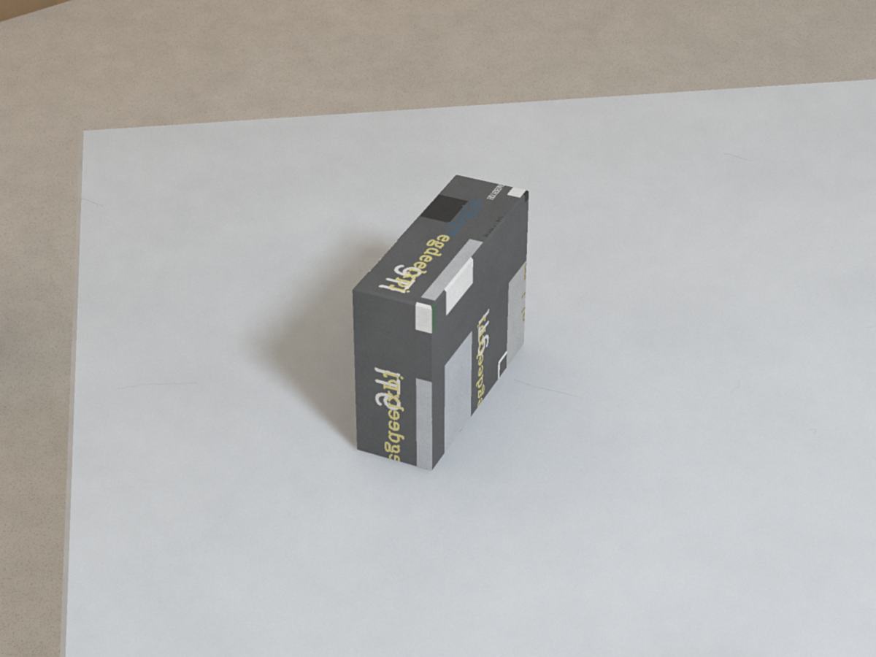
How far is the box located at x=439, y=320 from where the picture was taken? Give it in centimetres. A rough figure will do. Spell it out.
sixty centimetres
What depth does the camera see the point at x=417, y=288 at? Give it in centimetres. A rough figure will do. Spell it out.
sixty centimetres
From where this photo was taken, how far away is the point at x=642, y=558? Give it in centimetres. A rough figure will do. Spell it out.
sixty centimetres
Now find how far the point at x=482, y=417 is from the box located at x=439, y=320. Give it in centimetres. A rough figure will do. Spell it out.
seven centimetres
how far away is the point at x=374, y=176 from the camera in this shot
Give it in centimetres. A rough figure will do. Spell it out.
eighty-one centimetres
So how far away from us is the point at x=350, y=577 in this picture? Give it in centimetres. A rough figure will do. Spell it out.
fifty-nine centimetres
